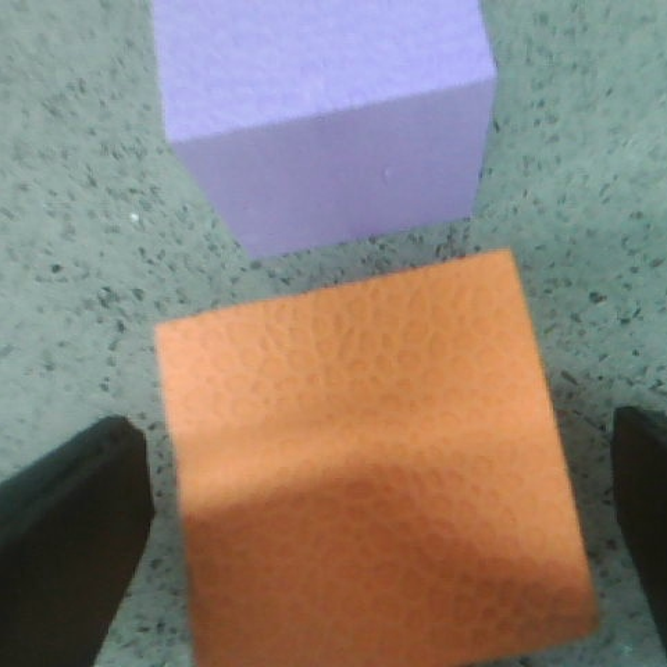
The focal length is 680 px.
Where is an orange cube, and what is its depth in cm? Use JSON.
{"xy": [378, 503], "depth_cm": 10.1}
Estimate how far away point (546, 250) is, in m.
0.175
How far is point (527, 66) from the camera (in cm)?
19.1
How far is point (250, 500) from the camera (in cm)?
10.3
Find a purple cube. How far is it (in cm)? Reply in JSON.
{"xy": [328, 121], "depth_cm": 12.5}
